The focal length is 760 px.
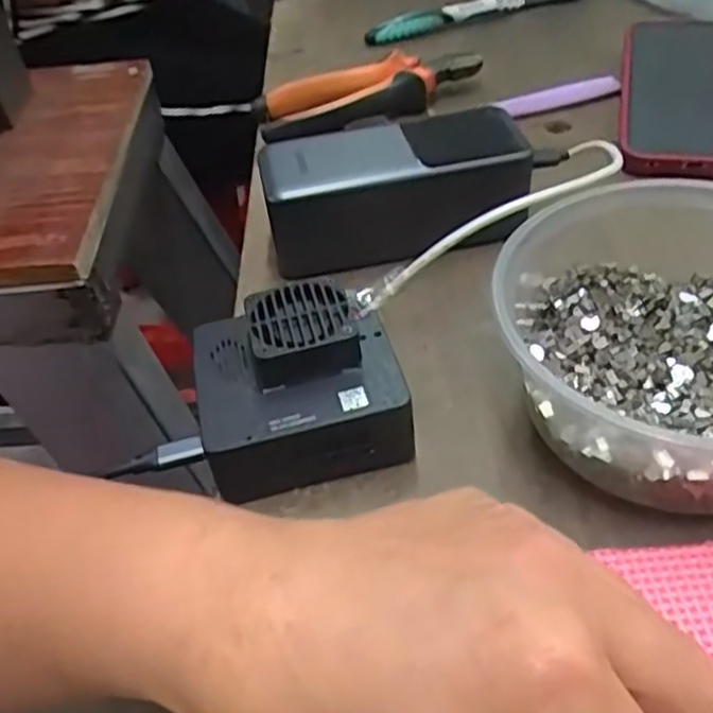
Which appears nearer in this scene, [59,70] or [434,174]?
[434,174]

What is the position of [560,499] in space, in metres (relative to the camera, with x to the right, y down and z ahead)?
(0.076, 0.053, 0.281)

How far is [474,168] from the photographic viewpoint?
1.186 feet

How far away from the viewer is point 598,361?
30.1 cm

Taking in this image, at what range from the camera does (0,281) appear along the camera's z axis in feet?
1.58

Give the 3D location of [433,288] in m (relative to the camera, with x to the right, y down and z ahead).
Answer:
(0.039, -0.035, 0.386)

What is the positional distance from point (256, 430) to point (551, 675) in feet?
0.51

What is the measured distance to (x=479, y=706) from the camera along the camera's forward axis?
144 mm

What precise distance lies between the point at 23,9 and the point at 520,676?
974mm

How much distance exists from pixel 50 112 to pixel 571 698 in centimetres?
63.4

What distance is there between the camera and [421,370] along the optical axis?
327mm

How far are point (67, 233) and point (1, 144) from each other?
0.17m

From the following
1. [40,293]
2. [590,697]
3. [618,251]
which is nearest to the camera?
[590,697]

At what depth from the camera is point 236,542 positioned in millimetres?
186

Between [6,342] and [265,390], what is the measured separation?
0.31m

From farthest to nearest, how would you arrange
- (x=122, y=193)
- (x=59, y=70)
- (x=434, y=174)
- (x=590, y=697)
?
(x=59, y=70) → (x=122, y=193) → (x=434, y=174) → (x=590, y=697)

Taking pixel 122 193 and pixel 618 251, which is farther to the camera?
pixel 122 193

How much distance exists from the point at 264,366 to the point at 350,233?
118 millimetres

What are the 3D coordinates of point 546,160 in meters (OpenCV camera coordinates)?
(0.095, -0.098, 0.377)

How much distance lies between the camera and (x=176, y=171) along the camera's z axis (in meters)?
0.80

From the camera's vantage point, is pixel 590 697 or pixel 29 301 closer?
pixel 590 697

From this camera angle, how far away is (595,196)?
0.993ft

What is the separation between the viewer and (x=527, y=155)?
364mm
